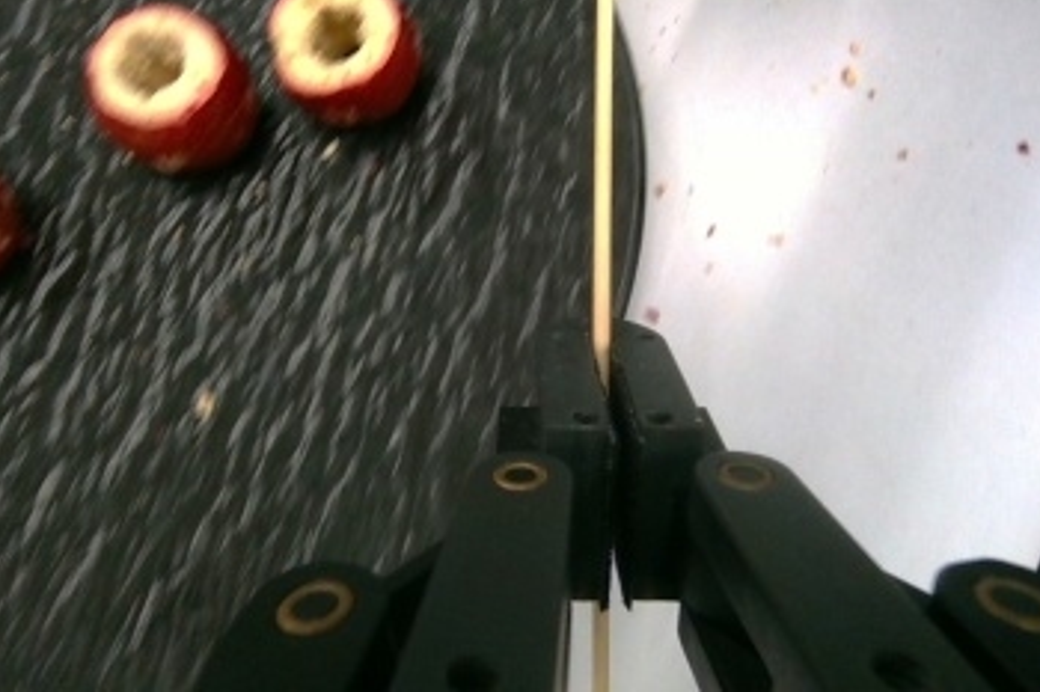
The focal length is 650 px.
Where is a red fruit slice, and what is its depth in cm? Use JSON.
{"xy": [173, 96], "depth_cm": 12.2}
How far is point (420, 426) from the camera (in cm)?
12.5
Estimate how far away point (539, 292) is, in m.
0.127
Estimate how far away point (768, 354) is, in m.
0.143
